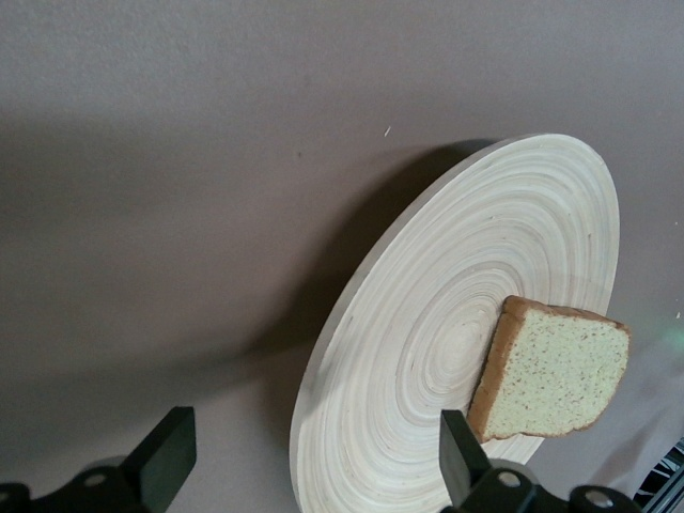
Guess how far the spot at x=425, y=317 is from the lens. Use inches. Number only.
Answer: 10
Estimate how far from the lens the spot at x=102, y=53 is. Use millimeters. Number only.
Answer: 133
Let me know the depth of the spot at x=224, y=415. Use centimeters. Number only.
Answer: 21
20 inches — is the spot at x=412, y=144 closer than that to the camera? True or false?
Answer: True.
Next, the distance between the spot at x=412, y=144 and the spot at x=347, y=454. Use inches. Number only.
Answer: 7
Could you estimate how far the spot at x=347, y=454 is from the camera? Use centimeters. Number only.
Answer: 24
